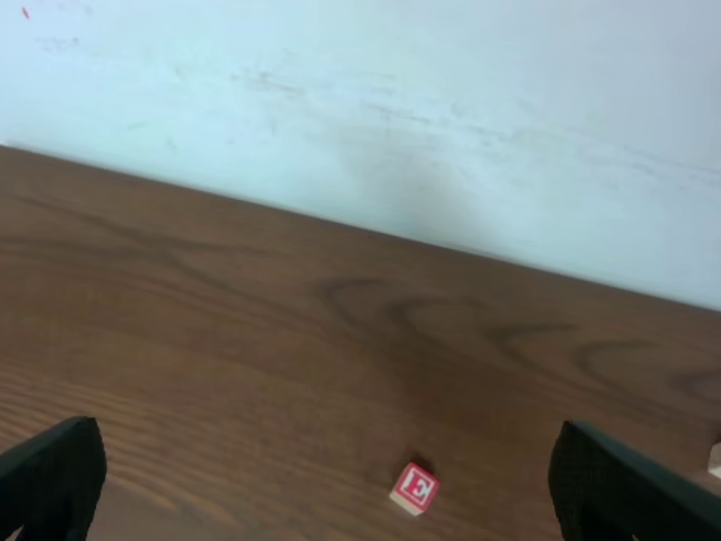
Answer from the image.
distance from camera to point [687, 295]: 0.634 metres.
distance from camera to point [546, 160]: 0.521 metres.
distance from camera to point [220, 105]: 0.549 metres.
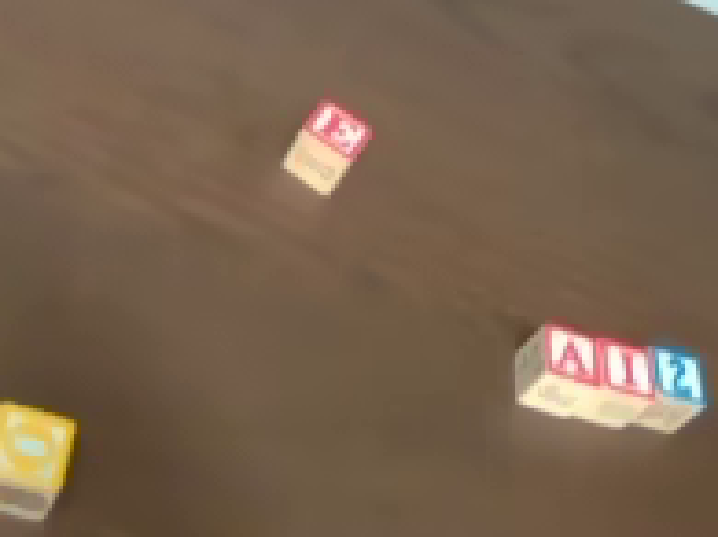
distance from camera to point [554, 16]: 0.796 metres.
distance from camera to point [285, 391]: 0.539 metres.
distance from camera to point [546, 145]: 0.715 metres.
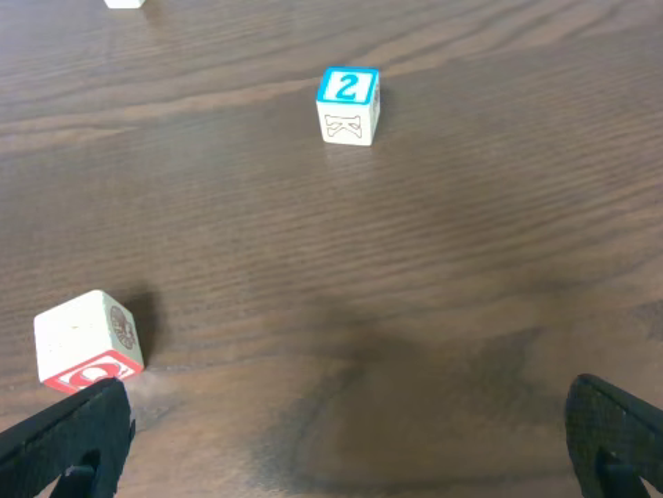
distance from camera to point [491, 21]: 0.301 metres.
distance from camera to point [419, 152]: 0.249 metres.
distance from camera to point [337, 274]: 0.216 metres.
